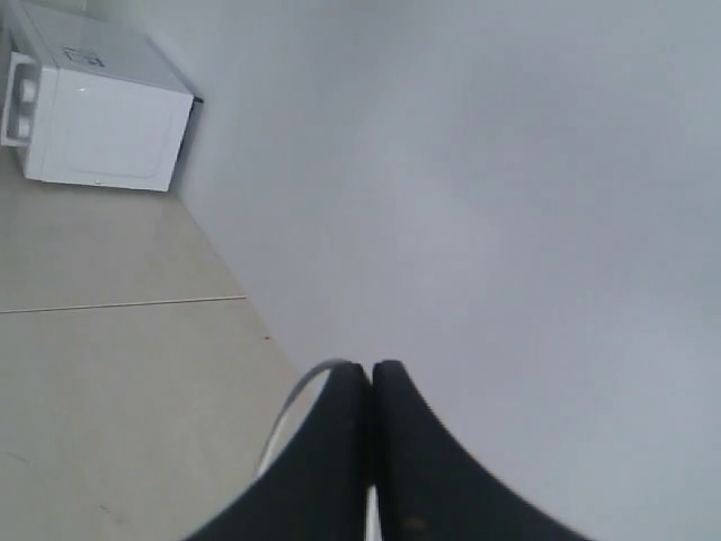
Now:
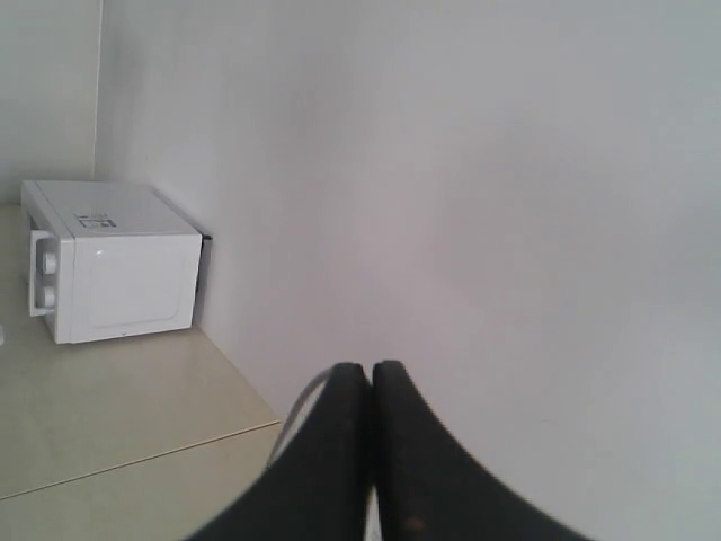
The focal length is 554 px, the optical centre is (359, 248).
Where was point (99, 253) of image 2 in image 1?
[83, 90]
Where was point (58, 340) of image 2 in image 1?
[27, 175]
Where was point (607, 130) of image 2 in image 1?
[661, 41]
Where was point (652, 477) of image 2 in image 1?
[610, 398]
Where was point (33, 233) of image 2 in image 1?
[13, 56]
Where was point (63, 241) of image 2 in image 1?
[45, 69]
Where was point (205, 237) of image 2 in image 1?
[196, 99]
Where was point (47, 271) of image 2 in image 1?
[25, 98]
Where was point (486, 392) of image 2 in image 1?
[462, 297]
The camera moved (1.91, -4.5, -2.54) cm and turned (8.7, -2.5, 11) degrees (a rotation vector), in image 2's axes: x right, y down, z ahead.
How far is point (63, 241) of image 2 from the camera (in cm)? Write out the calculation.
In image 1: (45, 69)
Lens distortion: small
Without the rotation = (45, 69) rotated by (-8.7, 2.5, -11) degrees = (65, 218)
Shift in y = 218 - 241 = -23 px
Pixels from centre = 218 - 248 = -30 px
Depth = (focal length * move down - pixels from centre * move ahead) / shift = (554 * (-4.5) - (-30) * (-2.54)) / (-23) = (-2493 - 76.2) / (-23) = -2569.2 / (-23) = 111.7 cm
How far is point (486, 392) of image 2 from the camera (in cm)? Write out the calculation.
In image 1: (462, 297)
Lens distortion: small
Without the rotation = (462, 297) rotated by (-8.7, 2.5, -11) degrees = (506, 360)
Shift in y = 360 - 392 = -32 px
Pixels from centre = 360 - 248 = 112 px
Depth = (focal length * move down - pixels from centre * move ahead) / shift = (554 * (-4.5) - 112 * (-2.54)) / (-32) = (-2493 - (-284.48)) / (-32) = -2208.52 / (-32) = 69.0 cm
